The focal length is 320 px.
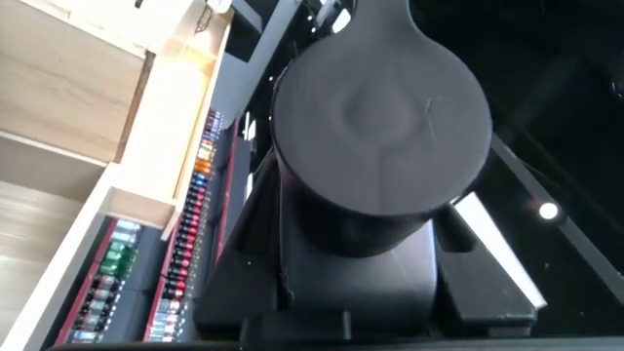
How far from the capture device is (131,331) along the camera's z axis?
211.2 cm

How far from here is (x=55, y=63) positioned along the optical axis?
0.601 meters

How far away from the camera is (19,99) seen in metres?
0.634

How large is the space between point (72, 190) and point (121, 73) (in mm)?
355

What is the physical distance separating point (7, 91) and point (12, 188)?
236 mm

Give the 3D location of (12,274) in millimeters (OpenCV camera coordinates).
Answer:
(-577, 202, 597)

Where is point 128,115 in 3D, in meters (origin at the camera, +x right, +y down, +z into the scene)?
(-0.404, -0.123, 0.692)

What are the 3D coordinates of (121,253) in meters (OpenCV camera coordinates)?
(-1.422, 0.626, 2.335)

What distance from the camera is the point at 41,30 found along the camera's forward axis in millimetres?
564

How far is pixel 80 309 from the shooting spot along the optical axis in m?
1.951

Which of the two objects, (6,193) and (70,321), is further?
(70,321)

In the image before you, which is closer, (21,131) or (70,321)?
(21,131)

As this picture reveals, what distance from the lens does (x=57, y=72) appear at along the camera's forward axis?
2.004 ft

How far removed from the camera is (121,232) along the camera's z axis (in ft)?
7.859

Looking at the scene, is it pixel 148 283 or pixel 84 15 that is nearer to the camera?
pixel 84 15

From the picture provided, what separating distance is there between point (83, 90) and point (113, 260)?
2087 mm

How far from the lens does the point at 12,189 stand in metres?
0.710

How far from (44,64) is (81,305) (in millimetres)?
1967

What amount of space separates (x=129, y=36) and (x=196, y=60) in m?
1.095

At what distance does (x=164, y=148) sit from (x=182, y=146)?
0.074 meters

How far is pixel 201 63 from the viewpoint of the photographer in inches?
63.98
